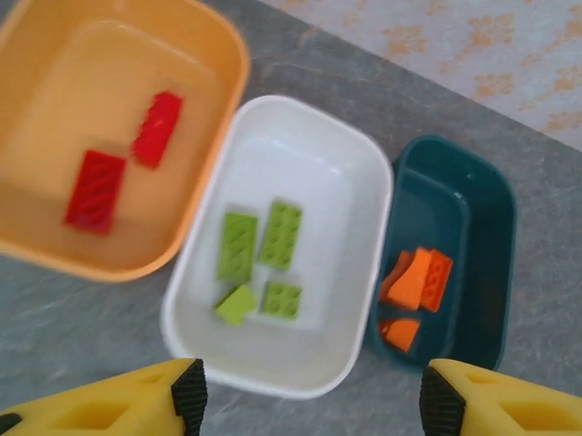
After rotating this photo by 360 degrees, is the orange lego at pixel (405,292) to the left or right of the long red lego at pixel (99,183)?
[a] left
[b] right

b

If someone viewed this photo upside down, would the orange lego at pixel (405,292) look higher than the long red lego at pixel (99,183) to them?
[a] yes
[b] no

a

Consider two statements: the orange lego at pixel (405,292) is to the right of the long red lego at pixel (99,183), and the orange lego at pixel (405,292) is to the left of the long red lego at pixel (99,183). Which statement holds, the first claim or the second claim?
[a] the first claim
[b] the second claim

a

